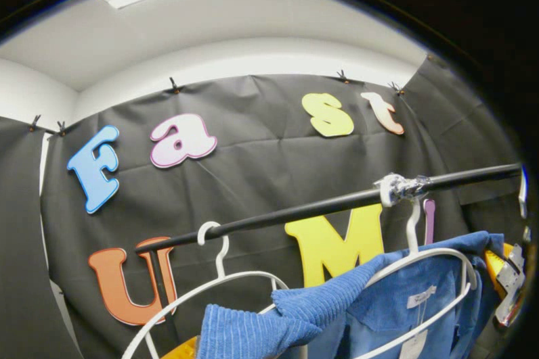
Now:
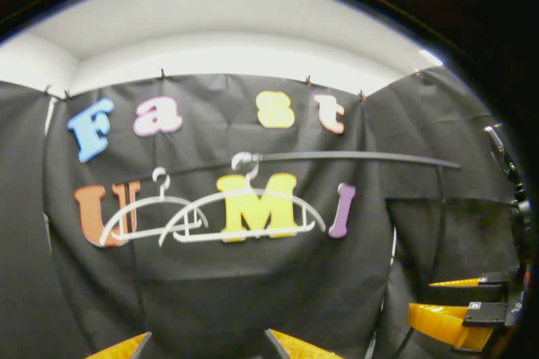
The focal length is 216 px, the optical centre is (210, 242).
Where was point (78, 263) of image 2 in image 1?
[108, 344]
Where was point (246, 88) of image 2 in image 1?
[285, 91]
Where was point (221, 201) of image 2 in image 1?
[295, 250]
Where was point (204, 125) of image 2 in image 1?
[247, 144]
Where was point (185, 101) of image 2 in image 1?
[214, 116]
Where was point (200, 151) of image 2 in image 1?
[251, 181]
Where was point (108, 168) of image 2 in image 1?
[126, 219]
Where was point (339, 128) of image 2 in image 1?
[399, 128]
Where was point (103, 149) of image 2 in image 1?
[115, 192]
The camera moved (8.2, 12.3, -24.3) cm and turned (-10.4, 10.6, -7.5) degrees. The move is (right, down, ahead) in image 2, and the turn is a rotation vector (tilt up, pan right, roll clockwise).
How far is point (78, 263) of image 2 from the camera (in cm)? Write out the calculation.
In image 1: (108, 344)
Lens distortion: too large to triangulate
Depth ≈ 81.9 cm
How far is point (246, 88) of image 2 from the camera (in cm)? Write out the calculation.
In image 1: (285, 91)
Lens distortion: too large to triangulate
Depth ≈ 73.1 cm
